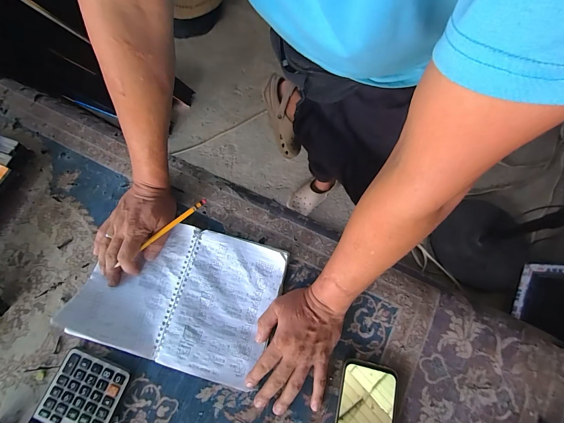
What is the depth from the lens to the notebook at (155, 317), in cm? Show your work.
Edges: (83, 285), (265, 345)
Actual span across the view ≈ 29.0 cm
Span in pixels = sqrt((265 - 83)^2 + (345 - 285)^2) = 192 px
Focal length ≈ 280 px
Depth = focal length * actual span / span in pixels = 280 * 29.0 / 192 = 42.3 cm
